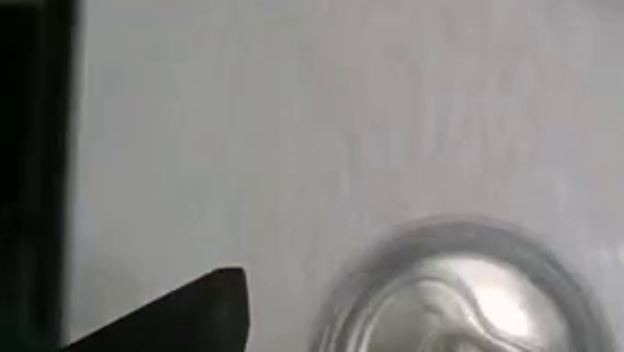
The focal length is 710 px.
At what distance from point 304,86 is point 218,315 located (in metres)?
0.20

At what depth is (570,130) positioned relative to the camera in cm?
26.4

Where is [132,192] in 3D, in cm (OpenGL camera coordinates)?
(-6.9, -0.6, -29.5)

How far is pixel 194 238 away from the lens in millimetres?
284

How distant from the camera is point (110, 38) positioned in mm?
317

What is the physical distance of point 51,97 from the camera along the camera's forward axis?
31.8 cm

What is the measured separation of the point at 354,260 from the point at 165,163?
0.09m

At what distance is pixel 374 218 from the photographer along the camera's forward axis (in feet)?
0.89

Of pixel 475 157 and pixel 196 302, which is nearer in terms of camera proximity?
pixel 196 302

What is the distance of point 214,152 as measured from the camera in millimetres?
293

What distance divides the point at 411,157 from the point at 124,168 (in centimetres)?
11.6

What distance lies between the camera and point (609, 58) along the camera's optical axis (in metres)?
0.27

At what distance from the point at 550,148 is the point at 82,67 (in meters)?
0.20

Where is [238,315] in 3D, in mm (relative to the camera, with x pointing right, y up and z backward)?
(-10, -20, -104)

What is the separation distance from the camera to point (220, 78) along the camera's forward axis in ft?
0.98

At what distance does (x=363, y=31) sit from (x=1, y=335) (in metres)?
0.18

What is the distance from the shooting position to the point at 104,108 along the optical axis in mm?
310

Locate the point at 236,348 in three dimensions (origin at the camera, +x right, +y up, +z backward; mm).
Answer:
(-10, -24, -103)

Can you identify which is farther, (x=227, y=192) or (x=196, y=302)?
(x=227, y=192)

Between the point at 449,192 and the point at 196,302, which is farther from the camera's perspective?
the point at 449,192

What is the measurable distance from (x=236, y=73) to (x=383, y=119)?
0.211 feet
